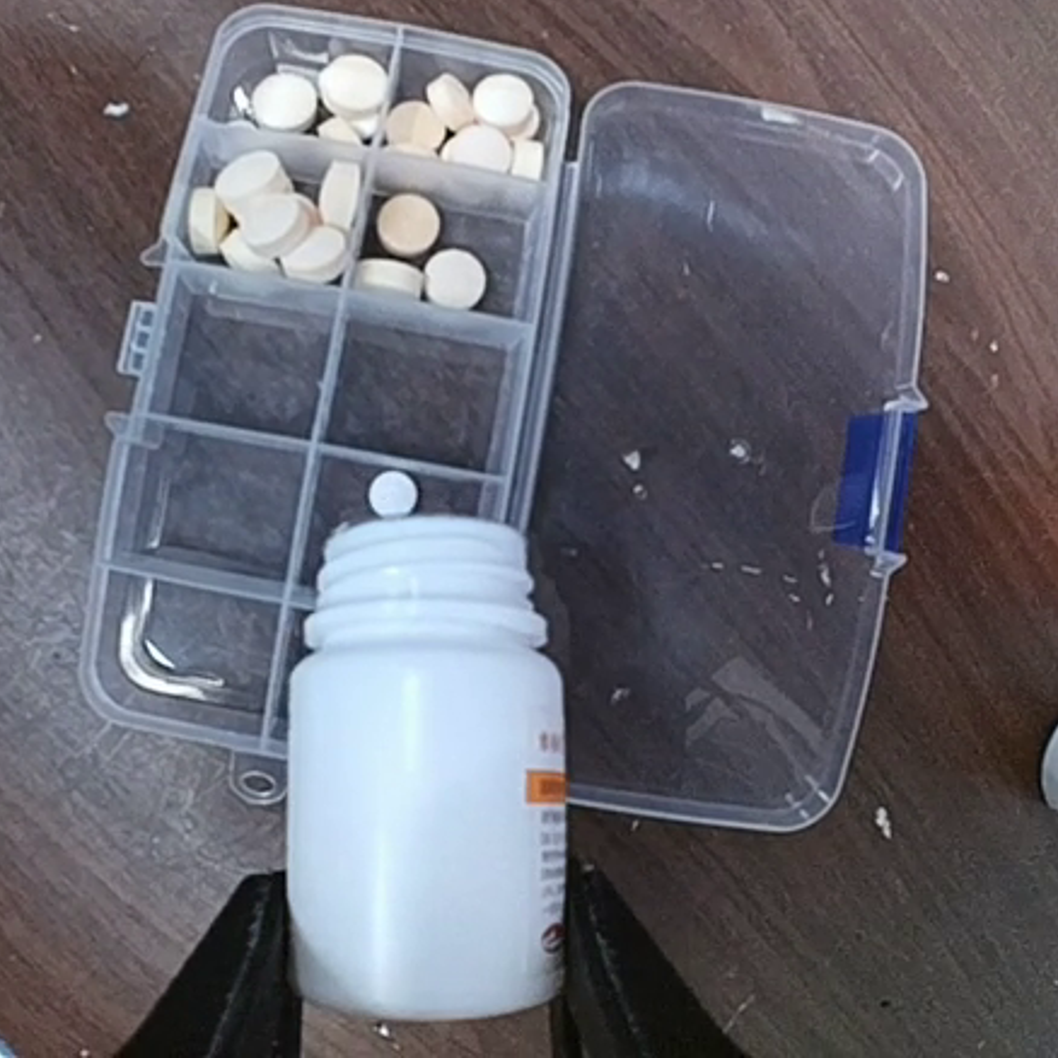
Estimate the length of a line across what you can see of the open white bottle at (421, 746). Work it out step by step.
Real span ~ 3.1 cm
Edges: (286, 746), (564, 746)
Apparent span = 564 - 286 = 278 px
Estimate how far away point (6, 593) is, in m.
0.140
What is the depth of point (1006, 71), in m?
0.162
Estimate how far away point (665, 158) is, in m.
0.152
